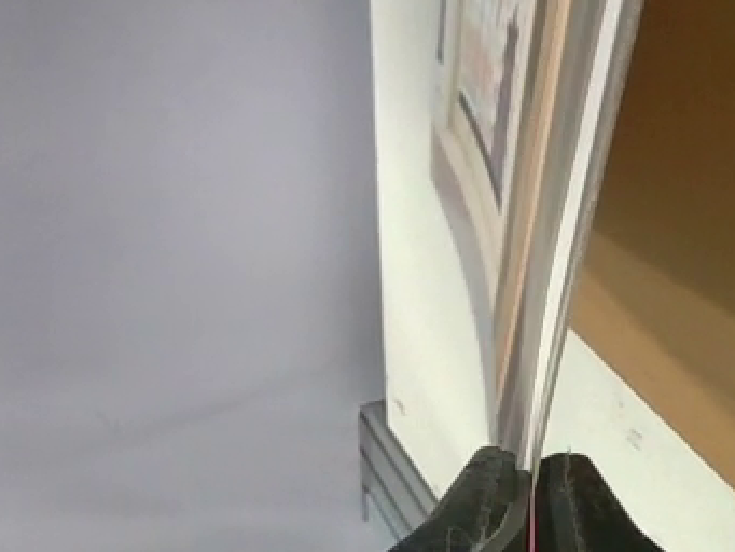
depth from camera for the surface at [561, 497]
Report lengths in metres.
The depth is 0.115 m.

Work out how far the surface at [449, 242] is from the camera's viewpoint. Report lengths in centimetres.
Around 43.4 cm.

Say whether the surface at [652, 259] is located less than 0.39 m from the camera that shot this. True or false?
True.

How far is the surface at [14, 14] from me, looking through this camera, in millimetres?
The camera is 516 mm from the surface at [14, 14].

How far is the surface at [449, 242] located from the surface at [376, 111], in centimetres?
I'd say 11.9 cm.

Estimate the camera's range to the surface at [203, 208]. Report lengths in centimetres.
The depth is 56.8 cm.

